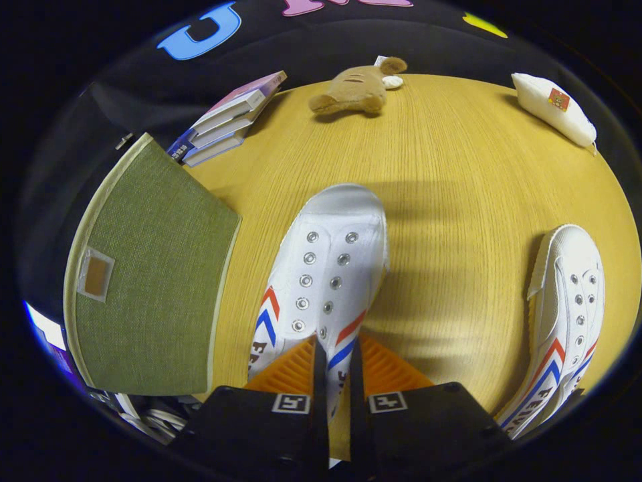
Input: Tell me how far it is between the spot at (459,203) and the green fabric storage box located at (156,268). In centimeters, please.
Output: about 29.5 centimeters
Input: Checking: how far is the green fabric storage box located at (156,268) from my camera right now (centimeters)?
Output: about 15.8 centimeters
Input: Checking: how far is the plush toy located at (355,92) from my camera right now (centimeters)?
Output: about 26.5 centimeters
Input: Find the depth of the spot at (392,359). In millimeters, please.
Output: about 98 millimeters
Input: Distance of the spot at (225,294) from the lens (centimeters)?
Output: about 24.2 centimeters
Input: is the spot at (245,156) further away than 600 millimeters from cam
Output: no
